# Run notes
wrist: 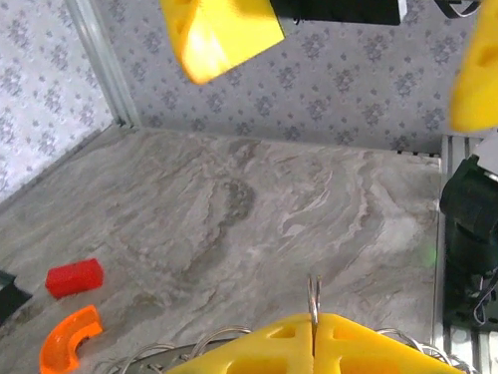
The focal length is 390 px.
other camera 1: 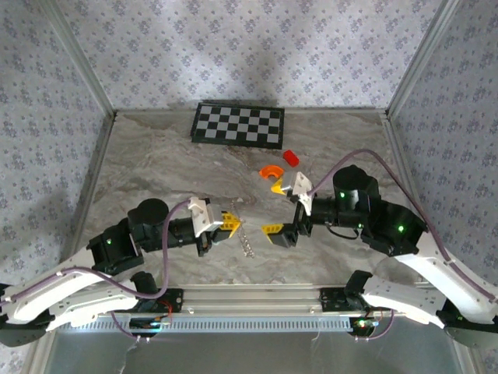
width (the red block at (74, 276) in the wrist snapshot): 3.9 centimeters
